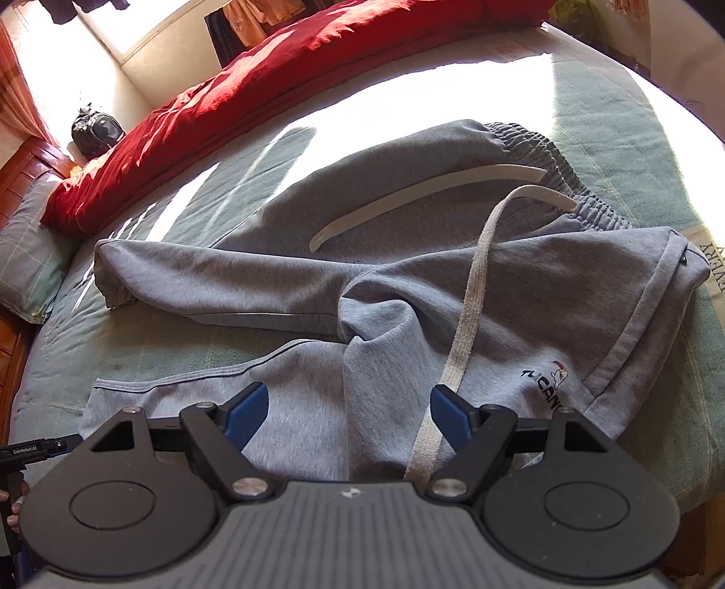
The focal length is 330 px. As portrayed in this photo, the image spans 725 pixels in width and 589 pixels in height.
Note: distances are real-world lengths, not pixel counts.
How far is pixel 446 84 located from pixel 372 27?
0.263m

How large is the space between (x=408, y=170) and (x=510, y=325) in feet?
0.601

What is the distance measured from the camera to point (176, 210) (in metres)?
0.640

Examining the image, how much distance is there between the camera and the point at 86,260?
0.859 meters

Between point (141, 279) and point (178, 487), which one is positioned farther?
point (141, 279)

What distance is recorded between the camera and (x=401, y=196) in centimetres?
32.2

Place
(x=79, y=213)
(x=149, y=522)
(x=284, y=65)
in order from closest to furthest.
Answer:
1. (x=149, y=522)
2. (x=284, y=65)
3. (x=79, y=213)

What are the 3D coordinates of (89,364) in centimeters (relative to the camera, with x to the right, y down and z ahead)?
(-50.2, 10.0, 49.9)

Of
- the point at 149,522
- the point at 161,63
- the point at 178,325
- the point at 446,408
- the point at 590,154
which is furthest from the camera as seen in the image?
the point at 161,63

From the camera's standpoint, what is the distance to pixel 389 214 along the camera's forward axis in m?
0.330

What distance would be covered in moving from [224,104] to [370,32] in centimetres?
37.9

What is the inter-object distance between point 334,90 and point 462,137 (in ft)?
1.564

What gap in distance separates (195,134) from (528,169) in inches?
30.81

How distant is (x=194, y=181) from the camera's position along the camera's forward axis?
684 mm

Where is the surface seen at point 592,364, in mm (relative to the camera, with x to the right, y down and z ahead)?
(168, 37, 189)

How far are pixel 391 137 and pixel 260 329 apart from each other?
32.0 cm

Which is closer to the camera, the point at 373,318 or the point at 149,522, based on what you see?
the point at 149,522

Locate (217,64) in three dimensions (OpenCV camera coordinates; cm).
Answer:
(-93.0, -172.9, 174.6)

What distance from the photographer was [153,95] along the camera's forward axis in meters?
1.866

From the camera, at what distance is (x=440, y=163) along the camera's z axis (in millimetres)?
300

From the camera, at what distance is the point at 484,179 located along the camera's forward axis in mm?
287

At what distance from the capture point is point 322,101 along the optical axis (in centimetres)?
60.7

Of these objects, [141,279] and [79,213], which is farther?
[79,213]
